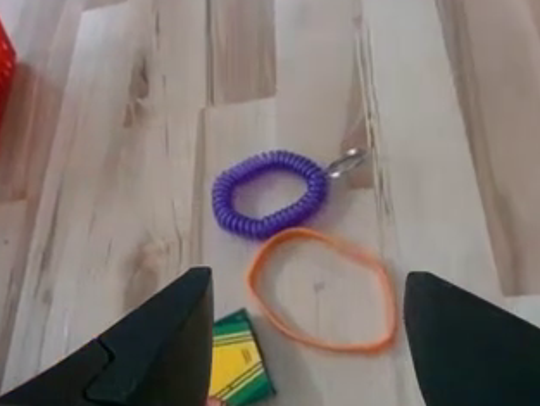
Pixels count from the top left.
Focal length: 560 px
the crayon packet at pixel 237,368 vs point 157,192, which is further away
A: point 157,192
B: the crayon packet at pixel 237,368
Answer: A
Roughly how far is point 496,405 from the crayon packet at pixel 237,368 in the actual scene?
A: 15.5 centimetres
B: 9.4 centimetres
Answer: A
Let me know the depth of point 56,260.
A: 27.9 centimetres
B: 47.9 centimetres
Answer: A
